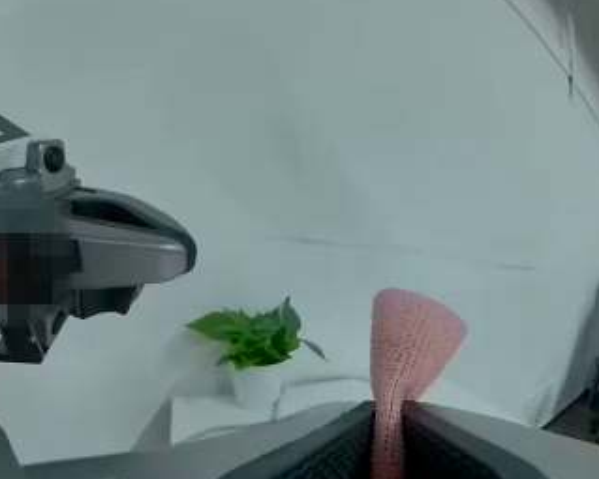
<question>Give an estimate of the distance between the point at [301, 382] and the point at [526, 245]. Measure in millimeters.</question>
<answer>Straight line: 982 millimeters.</answer>
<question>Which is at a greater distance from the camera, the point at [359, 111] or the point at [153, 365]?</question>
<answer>the point at [359, 111]</answer>
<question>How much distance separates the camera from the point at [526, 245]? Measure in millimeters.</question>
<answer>It's 876 millimeters away.</answer>
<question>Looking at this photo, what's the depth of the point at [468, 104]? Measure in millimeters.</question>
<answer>730 millimeters, roughly.</answer>
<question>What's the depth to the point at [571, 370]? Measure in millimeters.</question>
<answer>Roughly 1213 millimeters.</answer>
